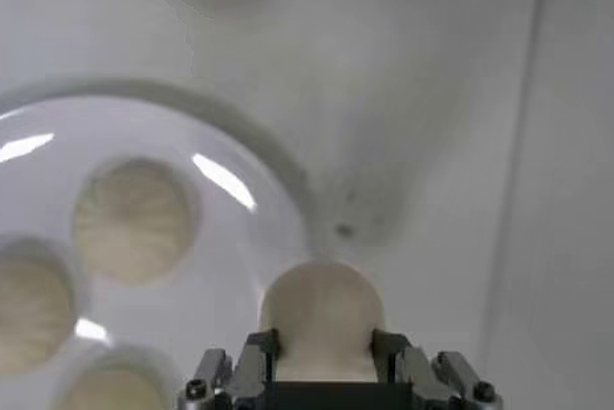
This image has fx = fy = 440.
### width of the plated bun located at column 134, row 220? Use metres. Digits only.
0.09

### Give me the range from the camera to the plated bun located at column 134, row 220. Use metres. Digits only.
0.33

